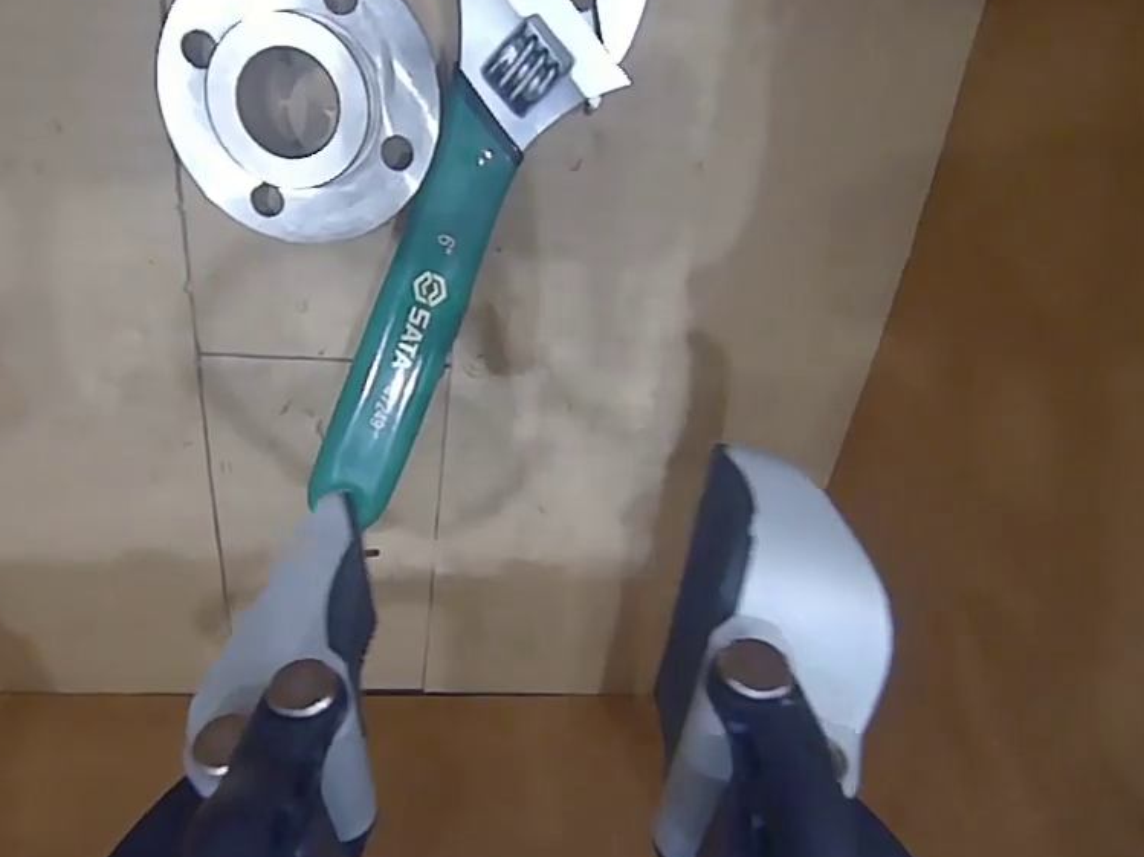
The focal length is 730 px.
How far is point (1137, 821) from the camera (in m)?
0.116
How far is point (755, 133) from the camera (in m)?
0.161
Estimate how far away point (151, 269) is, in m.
0.162
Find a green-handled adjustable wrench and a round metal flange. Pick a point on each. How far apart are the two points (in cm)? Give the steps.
Green-handled adjustable wrench: at (538, 58), depth ≈ 14.1 cm
Round metal flange: at (274, 25), depth ≈ 13.3 cm
Difference across the image ≈ 4.9 cm
Depth difference = 14.1 - 13.3 = 0.8 cm
Straight-line distance = √(difference across the image² + depth difference²) = √(4.9² + 0.8²) = 5.0 cm
